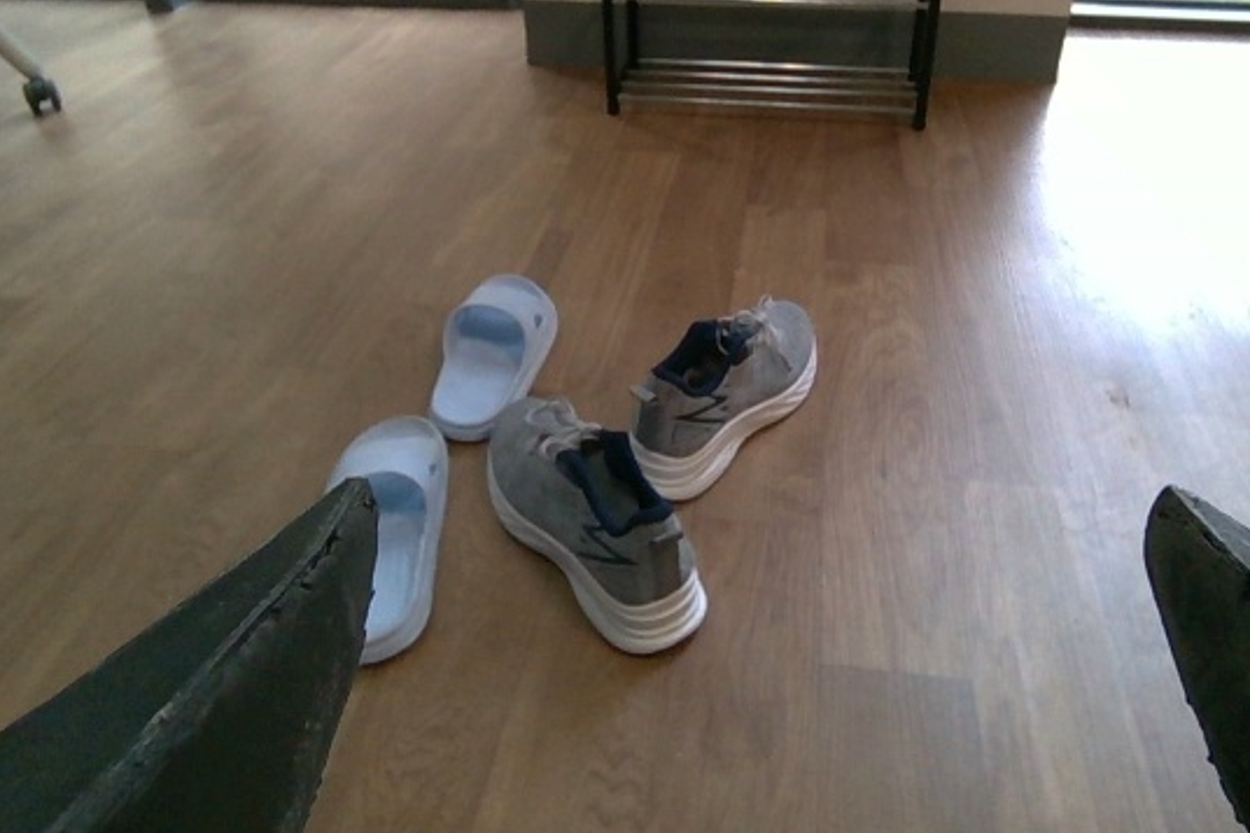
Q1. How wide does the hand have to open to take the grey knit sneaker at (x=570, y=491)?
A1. My estimate is 0.096 m.

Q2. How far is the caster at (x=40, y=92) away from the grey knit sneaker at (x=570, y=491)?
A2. I'd say 1.394 m.

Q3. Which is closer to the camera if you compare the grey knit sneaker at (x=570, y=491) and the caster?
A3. The grey knit sneaker.

